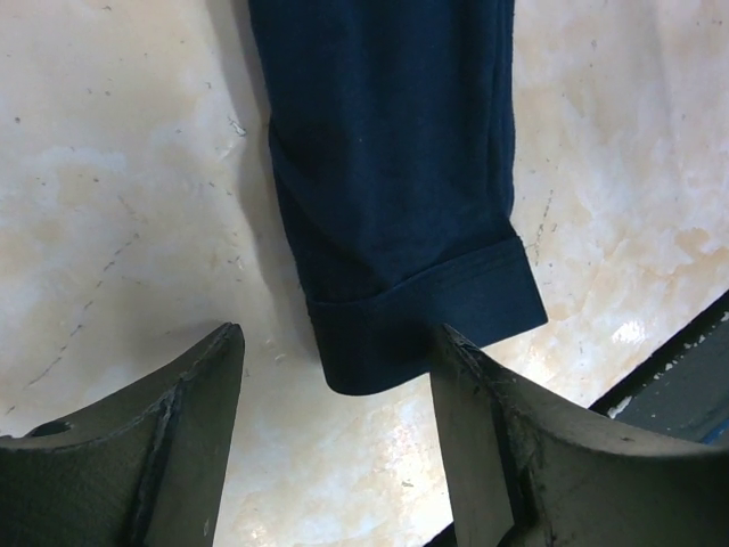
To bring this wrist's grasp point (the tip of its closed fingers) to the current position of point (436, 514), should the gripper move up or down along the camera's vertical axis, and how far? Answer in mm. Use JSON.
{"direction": "down", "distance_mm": 80}

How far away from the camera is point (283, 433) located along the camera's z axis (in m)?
0.165

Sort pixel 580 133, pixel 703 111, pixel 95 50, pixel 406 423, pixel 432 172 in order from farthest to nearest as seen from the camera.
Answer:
pixel 703 111 > pixel 580 133 > pixel 406 423 > pixel 432 172 > pixel 95 50

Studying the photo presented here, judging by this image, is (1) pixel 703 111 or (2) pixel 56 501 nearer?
(2) pixel 56 501

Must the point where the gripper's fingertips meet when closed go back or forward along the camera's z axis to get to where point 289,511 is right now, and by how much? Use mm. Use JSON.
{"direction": "forward", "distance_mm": 22}

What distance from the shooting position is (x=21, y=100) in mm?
117

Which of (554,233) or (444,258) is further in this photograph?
(554,233)

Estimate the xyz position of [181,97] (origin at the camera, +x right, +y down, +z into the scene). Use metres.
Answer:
(-0.052, -0.050, 0.135)

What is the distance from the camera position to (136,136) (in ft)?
0.428

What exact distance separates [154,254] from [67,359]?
3.7 centimetres

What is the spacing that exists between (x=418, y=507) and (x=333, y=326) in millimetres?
100

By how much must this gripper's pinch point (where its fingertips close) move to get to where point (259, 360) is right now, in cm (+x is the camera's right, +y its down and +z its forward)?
(-2.5, 0.9, 0.8)

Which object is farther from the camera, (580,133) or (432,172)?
(580,133)

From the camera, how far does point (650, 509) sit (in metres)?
0.050

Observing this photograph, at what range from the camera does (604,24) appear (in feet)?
0.697

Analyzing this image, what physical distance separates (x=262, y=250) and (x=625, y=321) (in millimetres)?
189

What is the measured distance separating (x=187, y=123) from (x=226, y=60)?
0.071ft

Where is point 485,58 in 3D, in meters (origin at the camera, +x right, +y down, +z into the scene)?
(0.037, -0.066, 0.154)

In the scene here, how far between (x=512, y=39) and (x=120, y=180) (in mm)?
138

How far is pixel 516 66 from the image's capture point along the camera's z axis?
0.192 metres

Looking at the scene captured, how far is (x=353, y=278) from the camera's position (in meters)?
0.145

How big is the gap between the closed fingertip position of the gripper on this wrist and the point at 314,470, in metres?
0.057

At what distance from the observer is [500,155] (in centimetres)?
16.6

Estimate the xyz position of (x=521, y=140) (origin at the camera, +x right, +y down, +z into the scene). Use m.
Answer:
(0.062, -0.053, 0.199)

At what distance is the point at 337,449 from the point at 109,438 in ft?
0.405

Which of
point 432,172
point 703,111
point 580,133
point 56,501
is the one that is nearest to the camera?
point 56,501

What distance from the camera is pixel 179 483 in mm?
88
